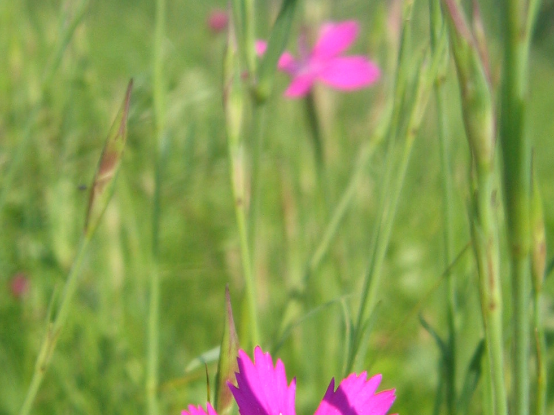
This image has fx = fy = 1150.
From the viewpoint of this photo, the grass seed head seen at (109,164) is 5.5 in away.
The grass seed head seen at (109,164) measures 0.1 in across.
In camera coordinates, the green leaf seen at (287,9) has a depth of 6.3 in.
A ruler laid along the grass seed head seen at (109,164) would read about 0.8 in.
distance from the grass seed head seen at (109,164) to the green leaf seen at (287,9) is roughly 1.5 in
